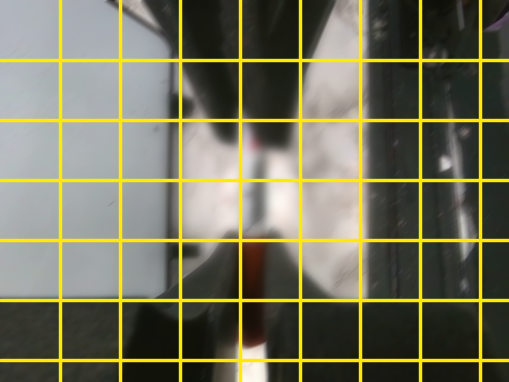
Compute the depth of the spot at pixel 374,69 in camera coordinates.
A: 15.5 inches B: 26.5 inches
A
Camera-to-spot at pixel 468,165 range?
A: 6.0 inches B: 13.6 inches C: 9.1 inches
B
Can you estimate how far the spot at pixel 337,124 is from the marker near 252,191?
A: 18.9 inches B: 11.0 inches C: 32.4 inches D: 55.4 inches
B
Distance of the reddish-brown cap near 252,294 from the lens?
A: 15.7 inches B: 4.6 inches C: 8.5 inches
B
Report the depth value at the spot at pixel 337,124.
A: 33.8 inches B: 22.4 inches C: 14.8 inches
C
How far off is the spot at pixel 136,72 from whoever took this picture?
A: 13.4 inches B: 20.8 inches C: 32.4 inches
A
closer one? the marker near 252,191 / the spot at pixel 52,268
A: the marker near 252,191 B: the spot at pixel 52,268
A
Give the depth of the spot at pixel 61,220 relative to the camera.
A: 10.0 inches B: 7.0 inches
A
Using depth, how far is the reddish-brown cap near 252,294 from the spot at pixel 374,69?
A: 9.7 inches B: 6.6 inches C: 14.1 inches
C
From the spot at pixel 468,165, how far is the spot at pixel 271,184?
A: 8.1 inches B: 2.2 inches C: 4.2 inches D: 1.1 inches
A
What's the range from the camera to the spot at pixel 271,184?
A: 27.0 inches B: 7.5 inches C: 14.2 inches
C
